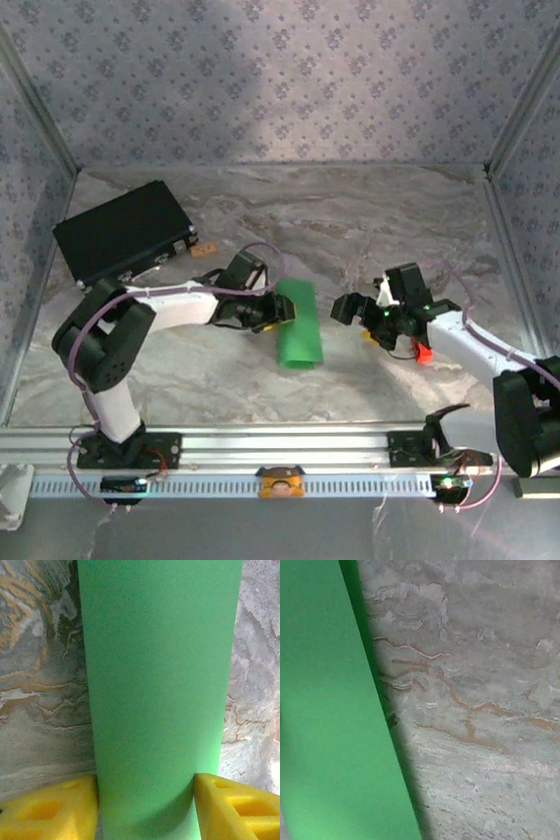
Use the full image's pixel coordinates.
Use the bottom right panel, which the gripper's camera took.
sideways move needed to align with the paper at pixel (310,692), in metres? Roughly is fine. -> Left 0.06 metres
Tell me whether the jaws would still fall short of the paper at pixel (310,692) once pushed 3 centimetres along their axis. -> Yes
